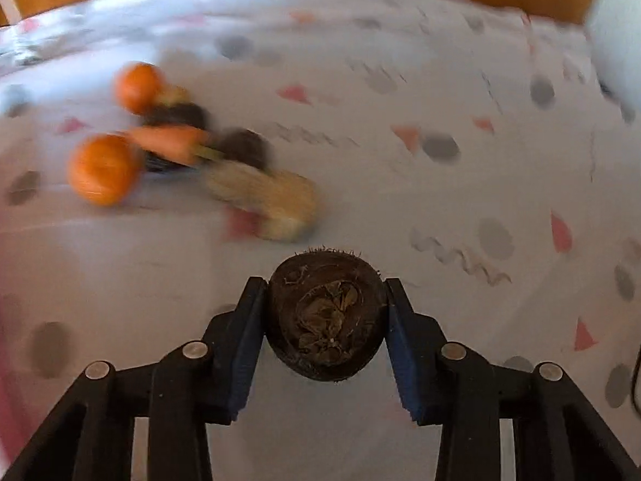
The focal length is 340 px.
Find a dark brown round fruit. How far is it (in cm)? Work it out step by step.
Location: (244, 146)
Edges: (215, 138), (269, 154)
Apparent size = √((269 − 215)² + (154 − 138)²) = 56 px
True size ≈ 3.1 cm
Distance from the camera = focal length × true size ÷ apparent size = 340 × 3.1 ÷ 56 = 18.8 cm
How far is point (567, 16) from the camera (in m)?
0.45
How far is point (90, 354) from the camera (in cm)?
12.1
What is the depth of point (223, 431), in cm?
11.4
